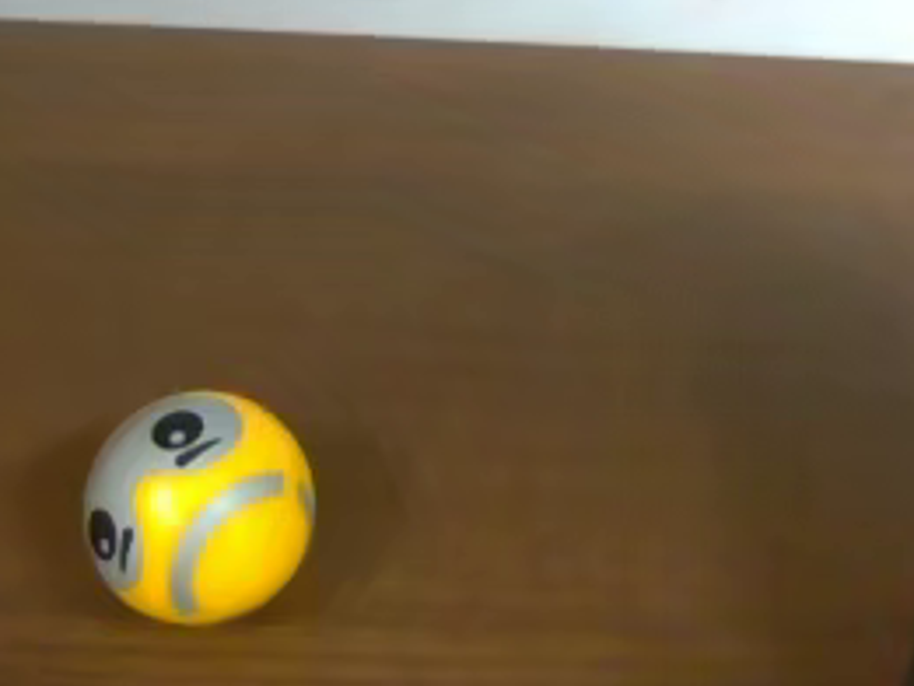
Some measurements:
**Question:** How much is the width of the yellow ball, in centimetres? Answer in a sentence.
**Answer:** A gripper closing on the yellow ball needs an opening of about 5.7 centimetres.

